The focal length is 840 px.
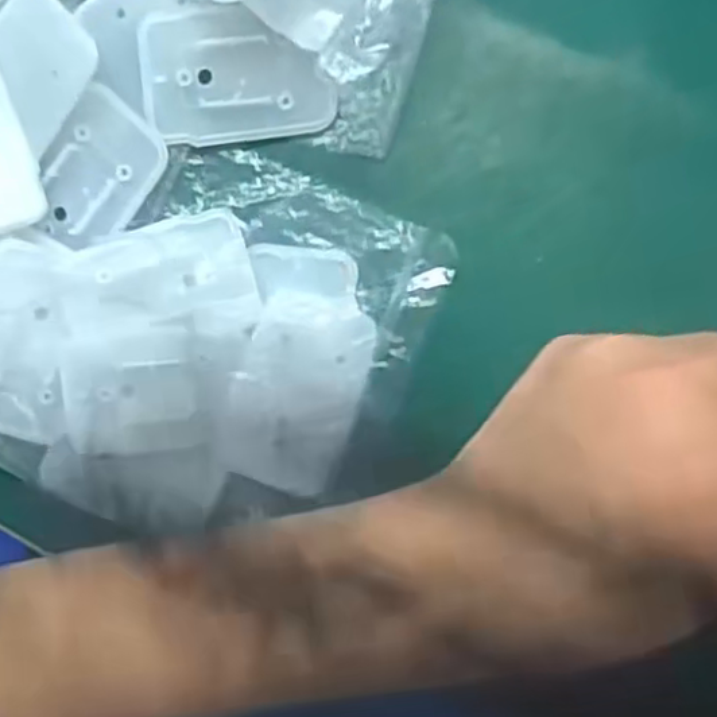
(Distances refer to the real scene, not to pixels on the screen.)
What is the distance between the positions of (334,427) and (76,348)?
0.329 ft

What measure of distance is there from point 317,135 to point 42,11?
10.5 cm

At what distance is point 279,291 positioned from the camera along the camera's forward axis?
1.002ft

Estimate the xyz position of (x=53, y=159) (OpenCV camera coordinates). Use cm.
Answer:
(-11.1, -7.1, 30.8)

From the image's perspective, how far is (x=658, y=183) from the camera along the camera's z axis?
30.5cm

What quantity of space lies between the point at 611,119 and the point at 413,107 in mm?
67

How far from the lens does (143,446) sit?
31.1 centimetres

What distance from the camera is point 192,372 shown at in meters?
0.307

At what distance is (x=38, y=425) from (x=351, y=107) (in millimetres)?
162

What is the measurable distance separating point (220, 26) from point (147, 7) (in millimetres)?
28

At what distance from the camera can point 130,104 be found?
0.311 meters

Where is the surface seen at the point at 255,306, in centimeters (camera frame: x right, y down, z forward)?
(-3.7, -1.8, 30.4)

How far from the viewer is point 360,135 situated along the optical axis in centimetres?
31.0

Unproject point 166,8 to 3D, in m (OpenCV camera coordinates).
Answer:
(-0.069, -0.123, 0.311)

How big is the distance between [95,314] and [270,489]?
91mm

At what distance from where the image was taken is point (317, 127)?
31.3 centimetres

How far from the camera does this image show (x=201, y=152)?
316 millimetres

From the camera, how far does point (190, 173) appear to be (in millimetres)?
317
